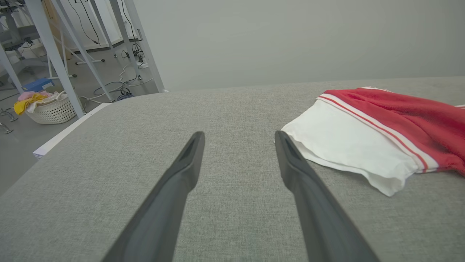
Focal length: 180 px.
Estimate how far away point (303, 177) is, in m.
0.072
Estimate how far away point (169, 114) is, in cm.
30.0
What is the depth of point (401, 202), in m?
0.145
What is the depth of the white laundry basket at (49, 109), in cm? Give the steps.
Actual size ≈ 15.6 cm
Opposite edges: (44, 99), (57, 124)
Size in pixels = √((57 - 44)² + (124 - 99)²) = 28 px
Distance from the camera = focal length × actual size / size in pixels = 180 × 15.6 / 28 = 100.3 cm
